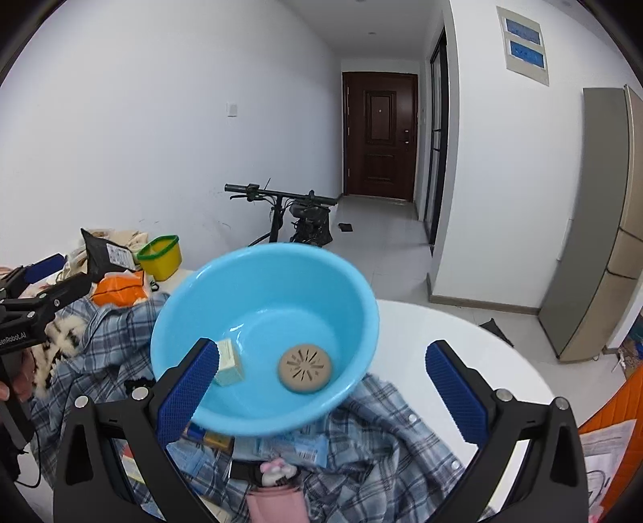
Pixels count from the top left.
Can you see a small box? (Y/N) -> Y
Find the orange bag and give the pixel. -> [118, 287]
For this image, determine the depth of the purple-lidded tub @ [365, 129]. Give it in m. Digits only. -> can't see any purple-lidded tub
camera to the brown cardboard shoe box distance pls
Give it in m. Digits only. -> not in view
